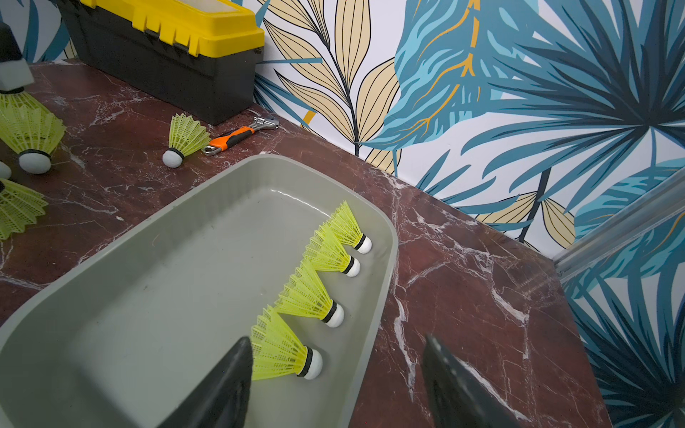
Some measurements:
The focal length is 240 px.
Need to know: does aligning with the stray shuttlecock seen at x=305, y=299 require a leftward move of the jaws?
Yes
i need the depth for the shallow grey plastic storage box seen at x=115, y=341
(in cm) Digits only.
23.0
The shallow grey plastic storage box seen at x=115, y=341 sits on which side of the fingers, left or right?
left
remaining end effector advance to the stray shuttlecock seen at x=305, y=299, in cm? Digits only.
13.5
